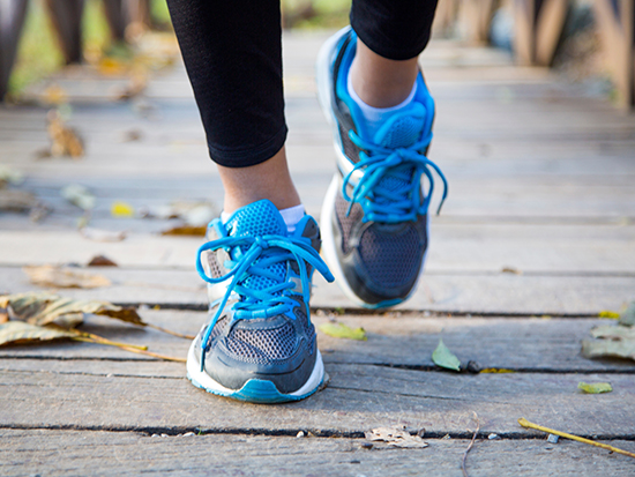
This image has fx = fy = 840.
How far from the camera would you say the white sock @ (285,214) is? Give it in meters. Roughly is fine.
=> about 0.65 meters
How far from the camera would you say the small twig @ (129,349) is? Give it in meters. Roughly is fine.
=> about 0.66 meters
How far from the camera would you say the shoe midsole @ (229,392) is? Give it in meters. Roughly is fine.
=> about 0.59 meters
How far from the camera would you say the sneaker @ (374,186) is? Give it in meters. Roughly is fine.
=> about 0.72 meters
